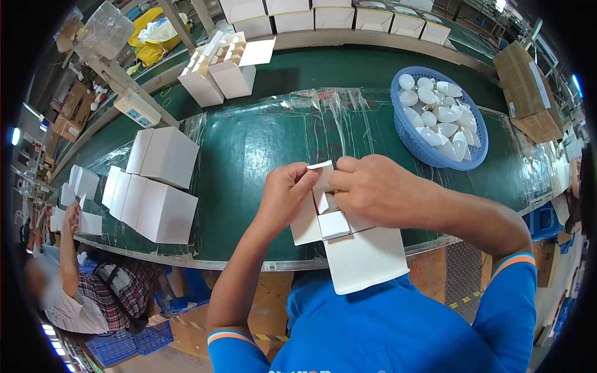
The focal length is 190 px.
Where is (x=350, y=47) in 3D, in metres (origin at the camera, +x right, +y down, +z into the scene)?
(0.167, -0.514, 0.525)

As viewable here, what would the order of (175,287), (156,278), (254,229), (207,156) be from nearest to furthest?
(254,229) < (207,156) < (156,278) < (175,287)

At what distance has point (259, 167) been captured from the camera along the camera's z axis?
40.8cm

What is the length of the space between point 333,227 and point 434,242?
281 millimetres

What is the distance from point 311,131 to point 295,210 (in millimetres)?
251

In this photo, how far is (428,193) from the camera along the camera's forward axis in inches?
6.66

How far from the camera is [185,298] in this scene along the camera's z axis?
0.782 m

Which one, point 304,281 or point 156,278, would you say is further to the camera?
point 156,278

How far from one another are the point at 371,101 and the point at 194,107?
0.526 meters

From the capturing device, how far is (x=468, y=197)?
0.493 ft

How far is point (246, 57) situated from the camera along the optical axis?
374 mm

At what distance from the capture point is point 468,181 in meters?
0.372

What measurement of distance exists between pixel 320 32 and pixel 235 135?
425 mm

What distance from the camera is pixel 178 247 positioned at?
1.251 ft

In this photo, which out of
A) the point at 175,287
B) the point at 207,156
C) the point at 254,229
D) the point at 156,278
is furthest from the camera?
the point at 175,287

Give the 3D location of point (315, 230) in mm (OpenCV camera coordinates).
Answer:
(17, 56, 261)

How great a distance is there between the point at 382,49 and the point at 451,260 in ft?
4.457

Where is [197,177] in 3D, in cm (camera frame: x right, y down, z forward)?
(-26.3, -3.2, 42.3)

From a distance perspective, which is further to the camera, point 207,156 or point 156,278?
point 156,278

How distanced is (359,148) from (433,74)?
31.2 cm

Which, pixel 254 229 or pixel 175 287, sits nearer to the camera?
pixel 254 229

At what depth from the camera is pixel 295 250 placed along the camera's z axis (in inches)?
14.61

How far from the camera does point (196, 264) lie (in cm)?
37.0
